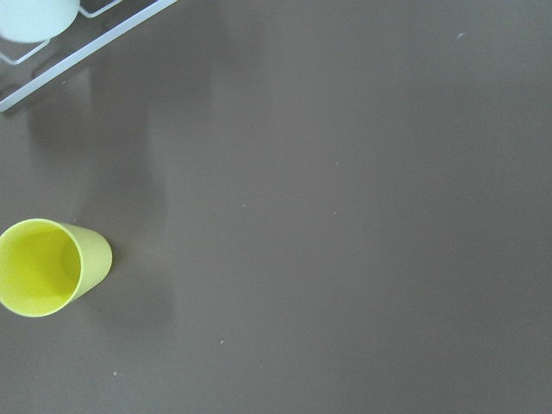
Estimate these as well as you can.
the yellow cup near (47, 266) camera range ... 38.0 centimeters
the point at (227, 322) camera range ... 39.8 centimeters
the point at (440, 266) depth (from camera) ... 39.8 centimeters
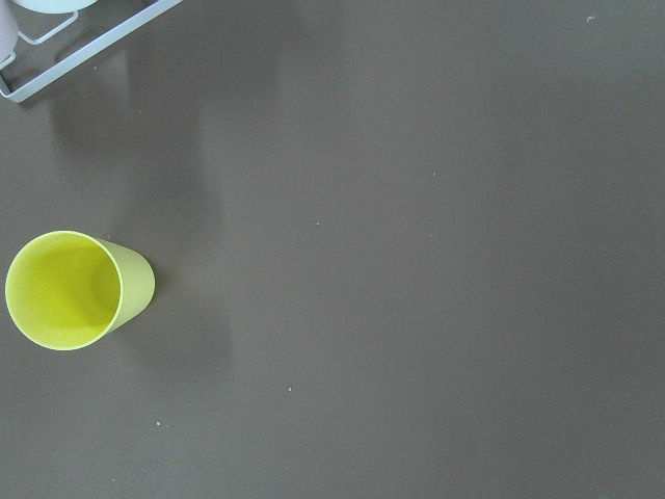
the yellow cup near (73, 289) camera range ... 36.7 centimeters
the point at (96, 432) camera range ... 39.0 centimeters
the point at (640, 348) depth (from camera) ... 38.2 centimeters
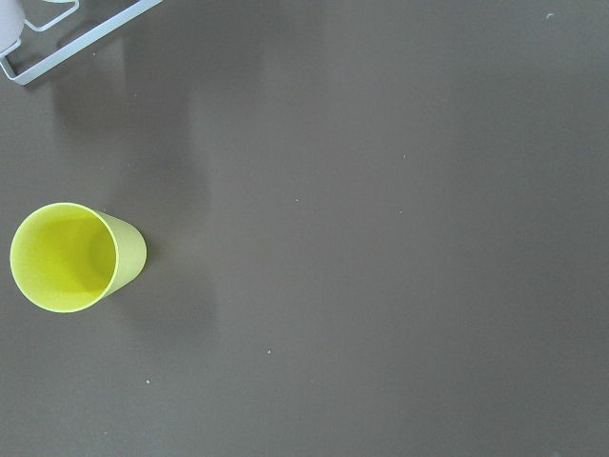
the yellow cup near (71, 257) camera range ... 36.7 centimeters
the point at (126, 249) camera range ... 33.3 centimeters
the point at (338, 394) depth (from camera) ... 38.5 centimeters
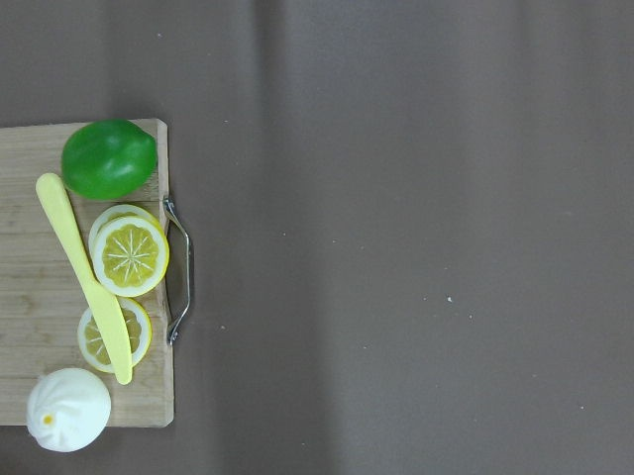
the yellow knife near (84, 277) camera range ... 34.8 centimeters
the point at (361, 15) camera range ... 35.9 centimeters
the point at (211, 57) depth (from camera) ... 37.0 centimeters
